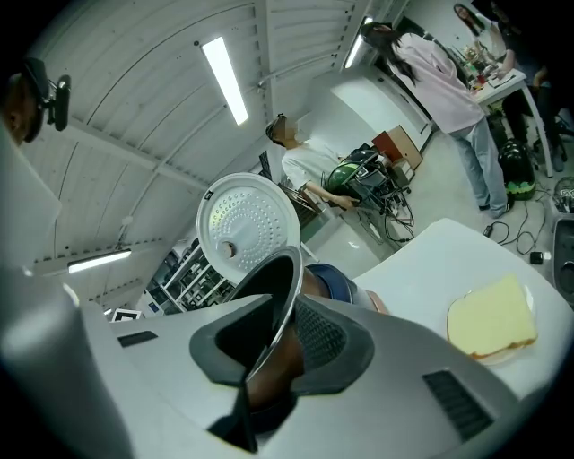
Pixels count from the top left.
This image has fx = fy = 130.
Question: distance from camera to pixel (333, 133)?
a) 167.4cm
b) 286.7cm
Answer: b

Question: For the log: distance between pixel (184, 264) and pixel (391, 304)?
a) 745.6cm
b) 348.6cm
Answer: b

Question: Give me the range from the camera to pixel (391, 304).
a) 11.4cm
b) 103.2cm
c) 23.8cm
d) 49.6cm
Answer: c

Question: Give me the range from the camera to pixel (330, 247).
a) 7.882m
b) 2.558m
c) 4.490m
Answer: b

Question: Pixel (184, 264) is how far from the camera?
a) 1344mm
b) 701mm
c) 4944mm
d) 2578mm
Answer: d

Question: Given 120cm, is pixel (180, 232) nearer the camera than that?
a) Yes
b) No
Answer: b

